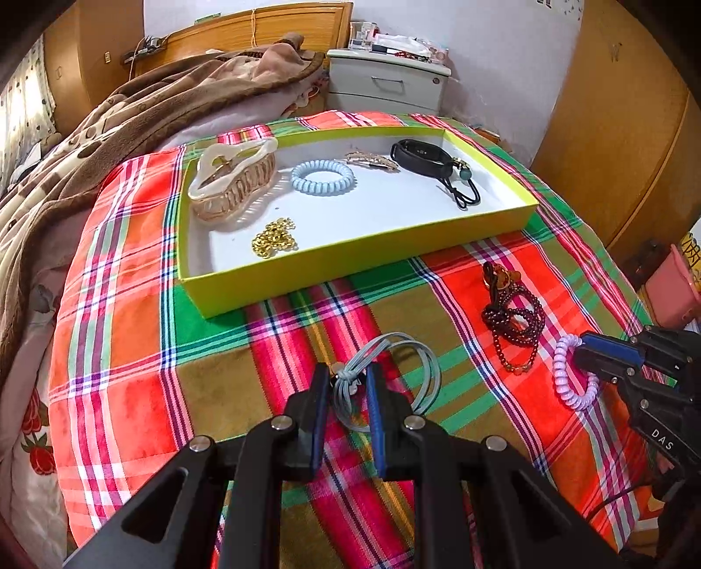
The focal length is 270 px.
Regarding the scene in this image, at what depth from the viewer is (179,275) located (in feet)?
0.367

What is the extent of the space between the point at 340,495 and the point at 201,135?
56.7 centimetres

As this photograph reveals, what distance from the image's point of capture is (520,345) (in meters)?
0.145

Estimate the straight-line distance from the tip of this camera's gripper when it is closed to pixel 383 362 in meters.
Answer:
0.020

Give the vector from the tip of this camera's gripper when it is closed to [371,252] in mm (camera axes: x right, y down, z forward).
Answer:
(14, -62, 19)

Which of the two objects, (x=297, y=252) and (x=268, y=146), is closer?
(x=297, y=252)

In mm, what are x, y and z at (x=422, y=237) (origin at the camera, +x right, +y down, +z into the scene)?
(46, -39, 156)

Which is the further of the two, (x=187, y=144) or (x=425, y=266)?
(x=187, y=144)

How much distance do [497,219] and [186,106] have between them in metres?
0.595

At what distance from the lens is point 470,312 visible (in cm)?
15.4

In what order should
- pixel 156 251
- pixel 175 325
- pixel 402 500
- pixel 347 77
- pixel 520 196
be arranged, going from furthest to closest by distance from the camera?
pixel 347 77 → pixel 520 196 → pixel 156 251 → pixel 175 325 → pixel 402 500

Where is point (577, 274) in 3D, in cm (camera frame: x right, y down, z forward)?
(22.6, -2.7, 19.1)

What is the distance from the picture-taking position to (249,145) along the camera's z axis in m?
0.190

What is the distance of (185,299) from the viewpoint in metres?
0.143

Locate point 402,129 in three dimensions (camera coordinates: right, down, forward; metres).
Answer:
(0.060, -0.185, 0.244)

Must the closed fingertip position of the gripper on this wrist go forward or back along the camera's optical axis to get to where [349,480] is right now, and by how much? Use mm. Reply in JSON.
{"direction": "back", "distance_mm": 29}

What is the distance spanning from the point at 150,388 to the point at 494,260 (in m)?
0.242

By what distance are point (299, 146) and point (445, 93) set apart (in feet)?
3.482

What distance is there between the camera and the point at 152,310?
13.6 centimetres

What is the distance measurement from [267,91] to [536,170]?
129.1 centimetres

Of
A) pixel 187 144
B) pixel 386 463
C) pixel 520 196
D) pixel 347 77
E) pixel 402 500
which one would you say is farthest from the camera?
pixel 347 77

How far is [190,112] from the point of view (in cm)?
36.6

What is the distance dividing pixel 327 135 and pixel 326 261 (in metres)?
0.161

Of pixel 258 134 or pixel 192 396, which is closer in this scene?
pixel 192 396

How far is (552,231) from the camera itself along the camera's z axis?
0.221m

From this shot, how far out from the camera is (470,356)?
13.9 centimetres

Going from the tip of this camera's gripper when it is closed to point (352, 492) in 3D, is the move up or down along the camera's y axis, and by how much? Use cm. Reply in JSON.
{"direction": "down", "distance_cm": 5.0}
